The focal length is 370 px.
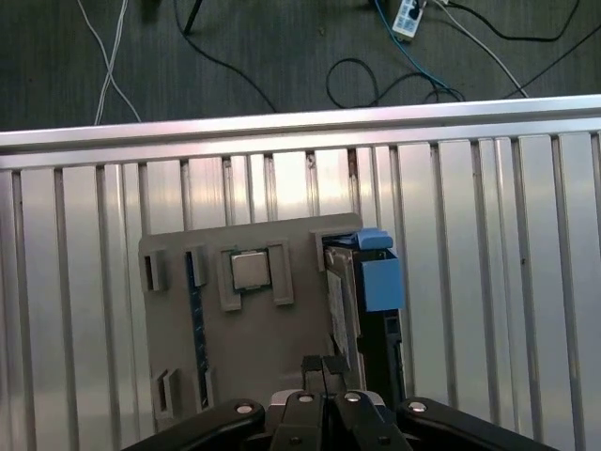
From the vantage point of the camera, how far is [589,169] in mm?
361

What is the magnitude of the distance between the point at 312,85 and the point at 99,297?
1.039m

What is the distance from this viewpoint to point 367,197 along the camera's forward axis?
356 mm

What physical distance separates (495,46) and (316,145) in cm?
121.1

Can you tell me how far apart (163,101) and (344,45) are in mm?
614

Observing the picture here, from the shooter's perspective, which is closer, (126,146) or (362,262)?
(362,262)

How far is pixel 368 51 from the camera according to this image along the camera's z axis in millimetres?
1213

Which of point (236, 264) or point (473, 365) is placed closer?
point (236, 264)

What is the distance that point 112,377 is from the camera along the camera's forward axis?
13.73 inches

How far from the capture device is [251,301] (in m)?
0.342

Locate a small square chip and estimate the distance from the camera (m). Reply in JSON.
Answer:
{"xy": [250, 270], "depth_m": 0.334}

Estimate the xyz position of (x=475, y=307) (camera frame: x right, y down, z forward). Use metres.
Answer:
(0.171, 0.075, 0.357)

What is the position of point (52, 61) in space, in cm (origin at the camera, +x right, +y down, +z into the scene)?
(-80.2, -54.8, 120.0)

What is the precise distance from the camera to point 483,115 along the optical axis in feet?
1.177

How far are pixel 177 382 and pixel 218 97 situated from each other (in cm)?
104.7

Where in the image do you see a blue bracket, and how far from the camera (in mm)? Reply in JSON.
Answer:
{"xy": [380, 282], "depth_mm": 195}

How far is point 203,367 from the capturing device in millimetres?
325

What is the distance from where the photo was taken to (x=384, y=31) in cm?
121.4

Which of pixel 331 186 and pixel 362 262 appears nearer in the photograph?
pixel 362 262
